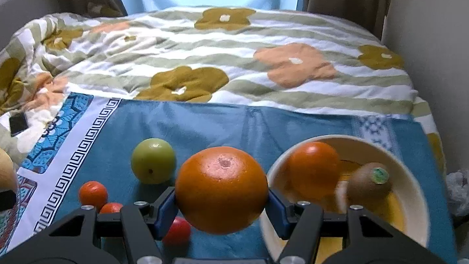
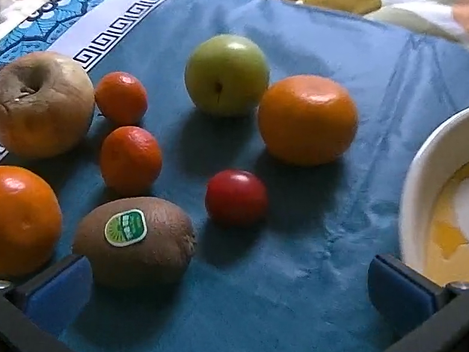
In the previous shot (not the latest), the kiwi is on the right.
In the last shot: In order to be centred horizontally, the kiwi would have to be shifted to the right.
